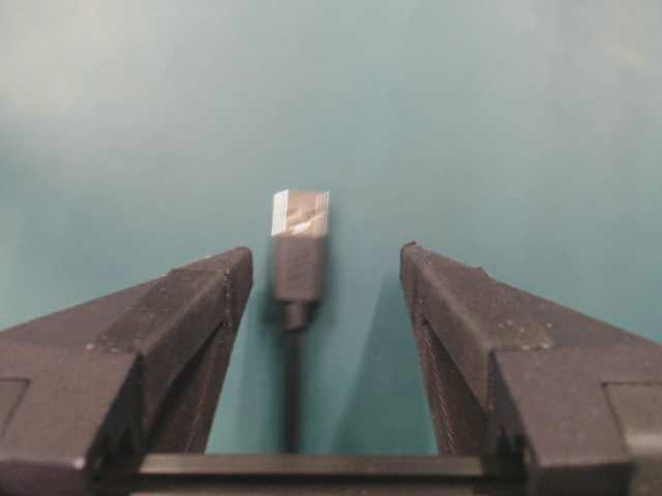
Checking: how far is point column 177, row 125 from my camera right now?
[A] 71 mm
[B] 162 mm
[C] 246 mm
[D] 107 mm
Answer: [B] 162 mm
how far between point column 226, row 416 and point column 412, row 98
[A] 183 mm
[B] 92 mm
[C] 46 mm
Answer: [B] 92 mm
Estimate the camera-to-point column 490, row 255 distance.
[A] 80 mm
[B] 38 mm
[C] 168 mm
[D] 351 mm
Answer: [C] 168 mm
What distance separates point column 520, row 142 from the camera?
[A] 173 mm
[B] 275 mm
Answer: [A] 173 mm
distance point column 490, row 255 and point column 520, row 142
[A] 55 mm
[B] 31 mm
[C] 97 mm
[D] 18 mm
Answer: [B] 31 mm
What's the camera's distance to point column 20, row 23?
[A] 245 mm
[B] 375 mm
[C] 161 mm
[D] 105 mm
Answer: [C] 161 mm
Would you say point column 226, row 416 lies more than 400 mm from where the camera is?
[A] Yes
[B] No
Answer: [B] No
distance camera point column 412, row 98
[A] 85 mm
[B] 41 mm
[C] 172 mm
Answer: [C] 172 mm
